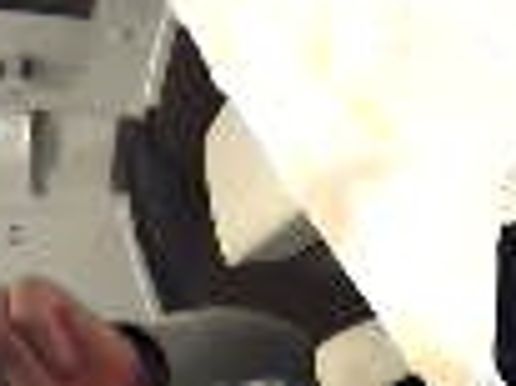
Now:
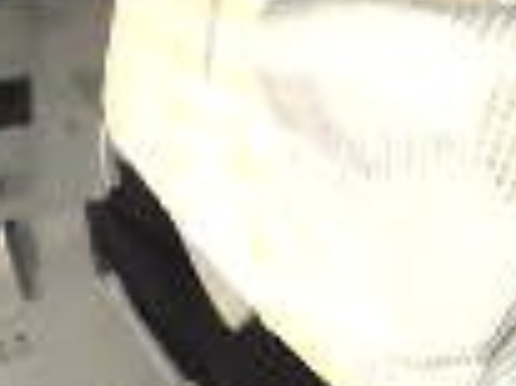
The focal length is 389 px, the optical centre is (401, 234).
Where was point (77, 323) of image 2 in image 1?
[75, 229]
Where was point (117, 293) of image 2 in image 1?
[123, 211]
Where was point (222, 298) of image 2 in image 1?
[230, 230]
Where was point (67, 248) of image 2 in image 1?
[88, 154]
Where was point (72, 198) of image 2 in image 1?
[108, 106]
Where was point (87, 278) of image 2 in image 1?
[99, 189]
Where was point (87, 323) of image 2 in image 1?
[85, 232]
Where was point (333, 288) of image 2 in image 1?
[420, 94]
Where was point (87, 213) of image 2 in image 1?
[118, 126]
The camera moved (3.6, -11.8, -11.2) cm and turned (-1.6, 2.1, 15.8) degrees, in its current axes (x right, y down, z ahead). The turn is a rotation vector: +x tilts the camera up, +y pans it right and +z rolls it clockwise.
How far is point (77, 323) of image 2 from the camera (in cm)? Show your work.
Same point in image 1: (75, 229)
Lens distortion: too large to triangulate
Depth ≈ 252.4 cm
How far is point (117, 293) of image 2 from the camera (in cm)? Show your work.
Same point in image 1: (123, 211)
Lens distortion: too large to triangulate
Depth ≈ 288.5 cm
